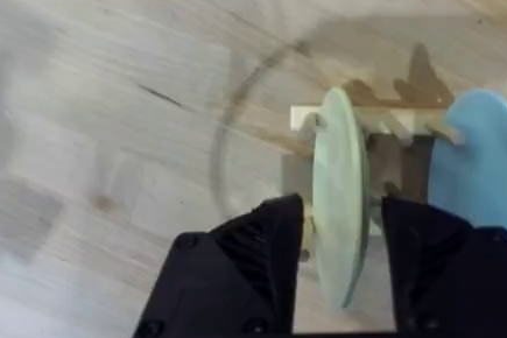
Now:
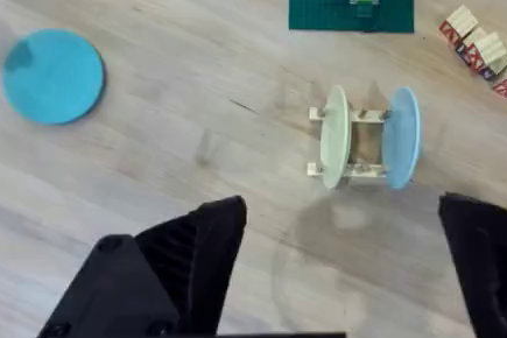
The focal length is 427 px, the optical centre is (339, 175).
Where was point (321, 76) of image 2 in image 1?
[312, 34]
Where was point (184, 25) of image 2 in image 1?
out of view
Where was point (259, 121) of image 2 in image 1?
[196, 127]
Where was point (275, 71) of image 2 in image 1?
[221, 25]
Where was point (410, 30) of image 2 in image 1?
out of view
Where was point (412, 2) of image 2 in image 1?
out of view
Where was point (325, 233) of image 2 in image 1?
[322, 317]
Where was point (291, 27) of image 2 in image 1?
out of view
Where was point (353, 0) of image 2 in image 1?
out of view
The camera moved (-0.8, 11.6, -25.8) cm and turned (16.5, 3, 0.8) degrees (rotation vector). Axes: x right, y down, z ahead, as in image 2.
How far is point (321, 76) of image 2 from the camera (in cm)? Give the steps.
In image 1: (312, 34)
Lens distortion: small
Corrected for the turn = (312, 34) rotated by (-16.5, -3, -0.8) degrees = (290, 162)
Disparity in y = 162 - 76 = 86 px
Pixels from centre = 162 - 175 = -13 px
Depth = (focal length × move down - pixels from centre × move ahead) / disparity = (427 × 11.6 - (-13) × (-25.8)) / 86 = (4953.2 - 335.4) / 86 = 4617.8 / 86 = 53.7 cm
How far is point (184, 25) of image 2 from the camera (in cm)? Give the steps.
In image 1: out of view, so can't triangulate
Depth by eye ≈ 53.0 cm
